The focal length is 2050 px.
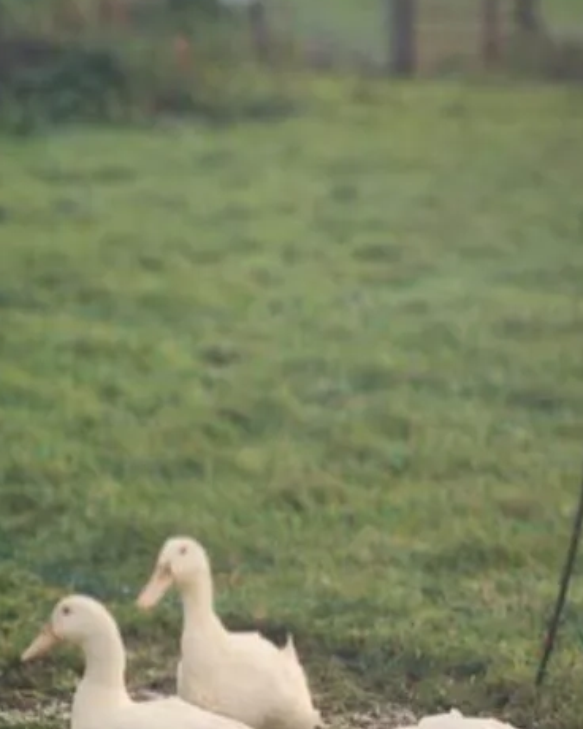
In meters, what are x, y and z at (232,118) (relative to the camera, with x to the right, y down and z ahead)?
(-0.48, -1.99, 16.68)

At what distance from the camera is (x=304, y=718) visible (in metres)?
5.88

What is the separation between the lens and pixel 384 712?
6.33 m

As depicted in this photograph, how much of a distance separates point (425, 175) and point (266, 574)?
307 inches

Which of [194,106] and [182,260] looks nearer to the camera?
[182,260]

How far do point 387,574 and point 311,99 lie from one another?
10797mm

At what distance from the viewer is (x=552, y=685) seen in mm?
6434

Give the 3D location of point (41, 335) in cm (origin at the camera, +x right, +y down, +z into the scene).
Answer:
(-126, -15, 1031)

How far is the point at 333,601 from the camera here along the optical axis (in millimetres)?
7125

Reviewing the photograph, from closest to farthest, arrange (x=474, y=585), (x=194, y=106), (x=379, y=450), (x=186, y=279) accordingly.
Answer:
1. (x=474, y=585)
2. (x=379, y=450)
3. (x=186, y=279)
4. (x=194, y=106)

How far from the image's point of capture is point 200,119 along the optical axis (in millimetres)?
16571

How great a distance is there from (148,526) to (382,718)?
1722 mm

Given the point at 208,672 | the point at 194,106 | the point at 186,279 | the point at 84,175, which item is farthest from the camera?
the point at 194,106

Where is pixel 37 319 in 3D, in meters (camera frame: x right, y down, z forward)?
(-1.32, -0.24, 10.59)

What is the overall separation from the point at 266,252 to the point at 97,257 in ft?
3.53

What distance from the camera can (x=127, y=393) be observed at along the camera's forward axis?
940 centimetres

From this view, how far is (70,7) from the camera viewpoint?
18542 mm

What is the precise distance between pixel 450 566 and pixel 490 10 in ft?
48.4

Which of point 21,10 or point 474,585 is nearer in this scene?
point 474,585

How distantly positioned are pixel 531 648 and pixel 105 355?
384 centimetres

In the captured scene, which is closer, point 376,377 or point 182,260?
point 376,377

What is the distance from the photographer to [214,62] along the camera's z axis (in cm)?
1789

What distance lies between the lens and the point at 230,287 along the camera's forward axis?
11.5m
